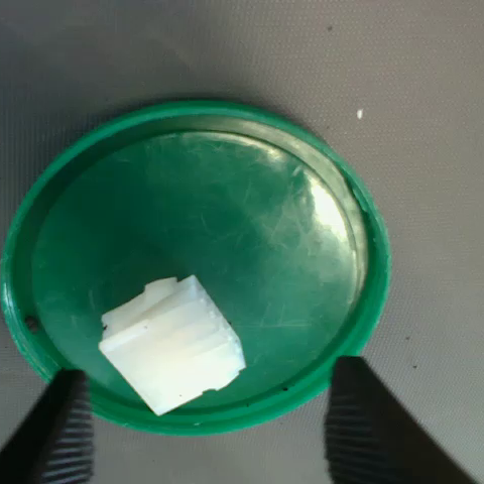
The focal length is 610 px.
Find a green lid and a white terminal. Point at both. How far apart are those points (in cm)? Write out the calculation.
Green lid: at (220, 192), depth ≈ 13.4 cm
White terminal: at (170, 342), depth ≈ 14.3 cm
Difference across the image ≈ 3.6 cm
Depth difference = 14.3 − 13.4 = 0.9 cm
Distance = √(difference across the image² + depth difference²) = √(3.6² + 0.9²) = 3.7 cm
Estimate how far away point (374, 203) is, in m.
0.13
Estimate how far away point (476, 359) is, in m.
0.16
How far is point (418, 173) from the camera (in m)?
0.14
